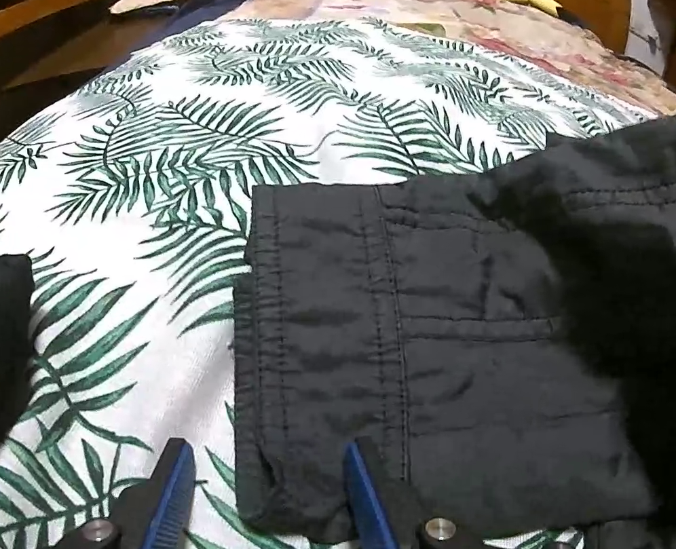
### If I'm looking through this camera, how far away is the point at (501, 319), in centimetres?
13.8 centimetres

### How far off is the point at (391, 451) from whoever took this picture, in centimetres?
10.5 centimetres

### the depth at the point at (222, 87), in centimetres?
30.9 centimetres

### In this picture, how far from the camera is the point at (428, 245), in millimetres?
154 millimetres

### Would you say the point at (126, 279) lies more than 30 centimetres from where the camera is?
no

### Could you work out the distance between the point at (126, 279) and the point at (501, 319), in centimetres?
13.8 centimetres

